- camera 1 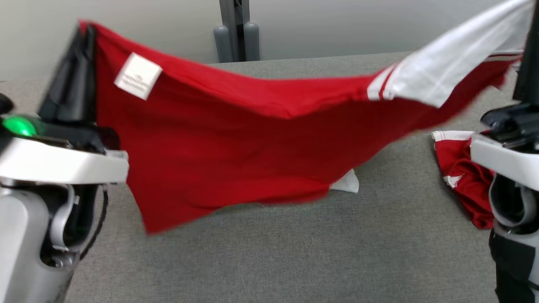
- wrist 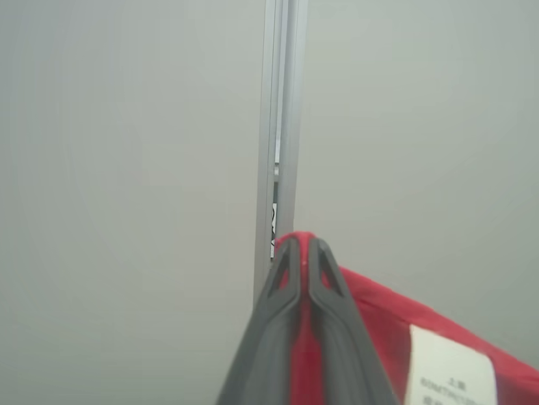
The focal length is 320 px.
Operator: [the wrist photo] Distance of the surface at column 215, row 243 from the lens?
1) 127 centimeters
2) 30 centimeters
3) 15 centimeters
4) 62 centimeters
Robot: 4
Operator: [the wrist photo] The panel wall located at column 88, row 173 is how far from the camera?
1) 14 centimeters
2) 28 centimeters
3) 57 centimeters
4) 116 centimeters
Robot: 3
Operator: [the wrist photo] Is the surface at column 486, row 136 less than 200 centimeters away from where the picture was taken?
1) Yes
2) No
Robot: 1
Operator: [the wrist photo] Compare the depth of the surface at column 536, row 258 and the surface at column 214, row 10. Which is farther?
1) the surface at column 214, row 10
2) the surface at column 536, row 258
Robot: 2
